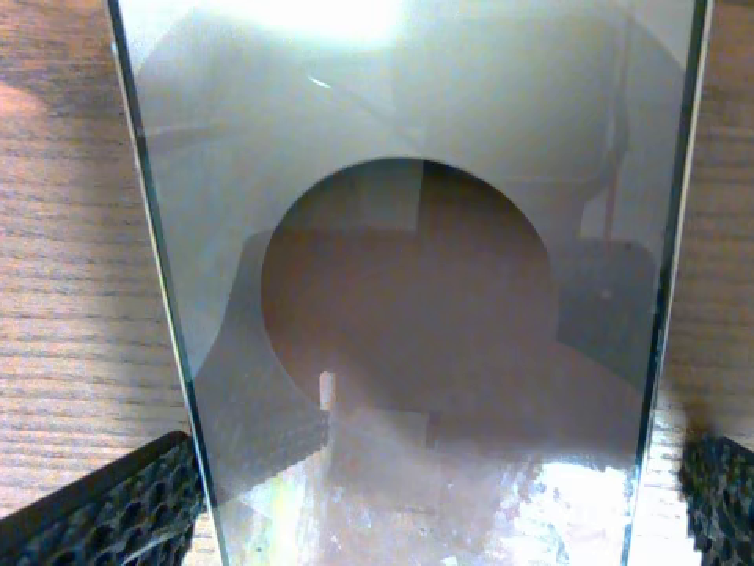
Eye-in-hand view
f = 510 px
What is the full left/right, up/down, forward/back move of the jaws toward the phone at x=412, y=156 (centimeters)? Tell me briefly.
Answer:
The phone at x=412, y=156 is 0.5 centimetres left, 5.5 centimetres up and 0.8 centimetres forward.
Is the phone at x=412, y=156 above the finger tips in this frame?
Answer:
Yes.
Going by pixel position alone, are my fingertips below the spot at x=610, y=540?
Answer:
No.
